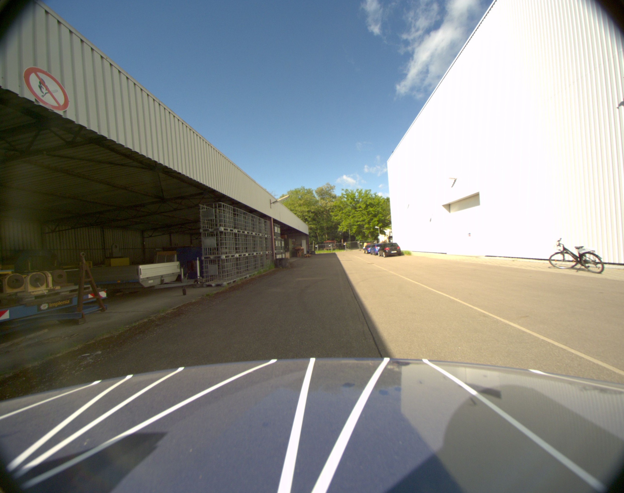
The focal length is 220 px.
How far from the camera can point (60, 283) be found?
496 centimetres

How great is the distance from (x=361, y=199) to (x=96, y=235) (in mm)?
46784

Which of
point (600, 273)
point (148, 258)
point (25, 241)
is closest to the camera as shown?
point (600, 273)

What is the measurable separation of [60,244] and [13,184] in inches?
343

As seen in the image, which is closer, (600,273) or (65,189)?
(600,273)

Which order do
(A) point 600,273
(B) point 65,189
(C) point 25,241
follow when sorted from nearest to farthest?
(A) point 600,273 < (B) point 65,189 < (C) point 25,241

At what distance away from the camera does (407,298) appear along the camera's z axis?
6.67m

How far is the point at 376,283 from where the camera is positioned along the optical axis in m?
9.28

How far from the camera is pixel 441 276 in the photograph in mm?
9846

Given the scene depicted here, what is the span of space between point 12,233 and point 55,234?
1637 mm

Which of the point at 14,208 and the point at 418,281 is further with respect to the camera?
the point at 14,208

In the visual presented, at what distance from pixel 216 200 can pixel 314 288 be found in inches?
413

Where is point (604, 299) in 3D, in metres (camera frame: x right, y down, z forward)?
(6.82, 1.18, 5.14)

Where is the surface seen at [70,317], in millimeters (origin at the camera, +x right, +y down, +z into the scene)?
(-5005, 1407, 4517)

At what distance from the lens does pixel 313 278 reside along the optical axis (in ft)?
37.3

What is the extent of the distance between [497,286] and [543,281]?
1.64 meters

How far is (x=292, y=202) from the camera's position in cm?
5168

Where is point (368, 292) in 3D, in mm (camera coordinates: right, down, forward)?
(1926, 1514, 7589)

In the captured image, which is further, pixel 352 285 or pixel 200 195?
pixel 200 195

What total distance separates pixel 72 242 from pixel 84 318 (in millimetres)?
17506

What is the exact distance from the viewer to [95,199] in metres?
11.8

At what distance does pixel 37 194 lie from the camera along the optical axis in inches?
389

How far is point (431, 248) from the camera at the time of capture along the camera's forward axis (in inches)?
873
